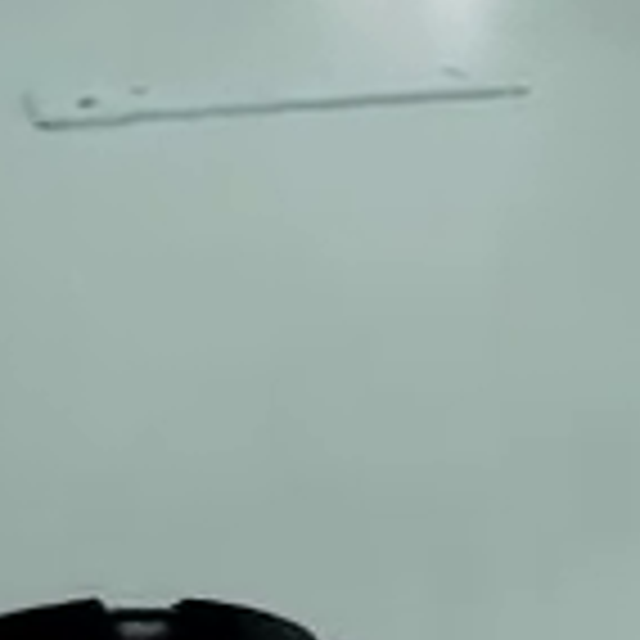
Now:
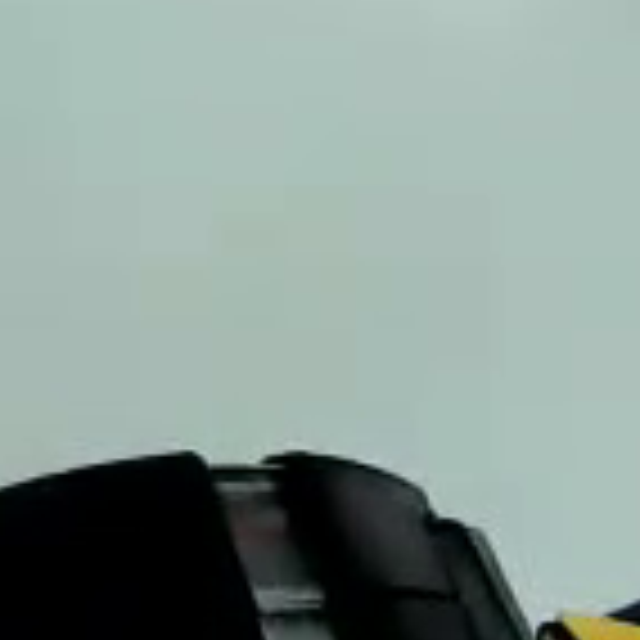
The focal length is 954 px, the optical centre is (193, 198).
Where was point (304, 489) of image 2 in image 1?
[198, 628]
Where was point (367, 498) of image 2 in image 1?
[258, 635]
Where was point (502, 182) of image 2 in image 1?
[447, 393]
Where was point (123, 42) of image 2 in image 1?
[80, 294]
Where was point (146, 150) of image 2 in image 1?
[104, 393]
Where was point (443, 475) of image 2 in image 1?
out of view
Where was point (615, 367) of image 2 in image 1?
[566, 549]
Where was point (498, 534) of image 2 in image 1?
out of view
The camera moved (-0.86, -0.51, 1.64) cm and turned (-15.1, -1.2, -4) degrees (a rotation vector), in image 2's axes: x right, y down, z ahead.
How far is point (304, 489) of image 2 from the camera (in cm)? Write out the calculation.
Same point in image 1: (198, 628)
Lens distortion: too large to triangulate
Depth: about 8.0 cm
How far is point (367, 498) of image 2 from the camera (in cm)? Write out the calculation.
Same point in image 1: (258, 635)
Lens distortion: too large to triangulate
Depth: about 8.2 cm
